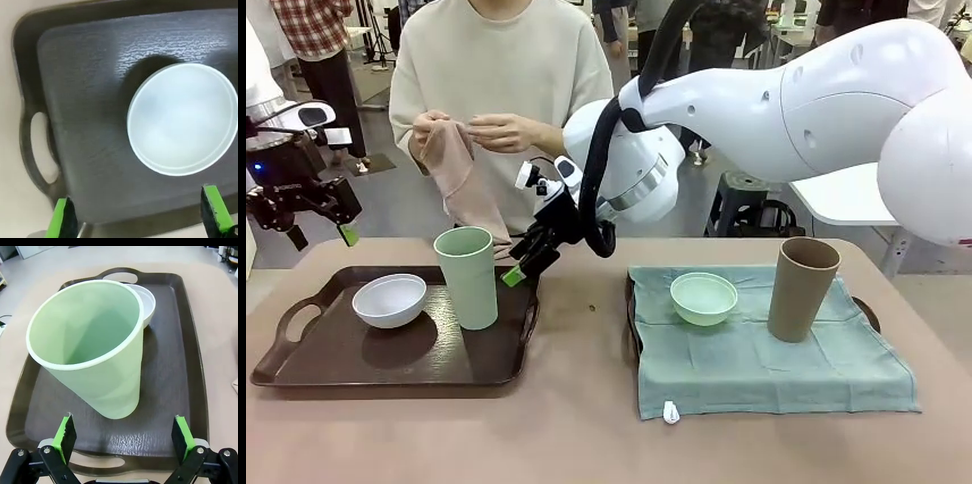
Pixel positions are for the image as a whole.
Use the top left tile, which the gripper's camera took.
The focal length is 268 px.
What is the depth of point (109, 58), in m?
0.276
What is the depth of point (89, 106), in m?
0.286
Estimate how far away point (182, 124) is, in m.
0.300
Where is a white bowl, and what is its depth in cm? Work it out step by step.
Pixel: (183, 117)
Endpoints: (183, 63), (183, 175)
Span in pixels = 175 - 63 = 112 px
Real span ≈ 12.8 cm
Depth = focal length * real span / span in pixels = 268 * 12.8 / 112 = 30.6 cm
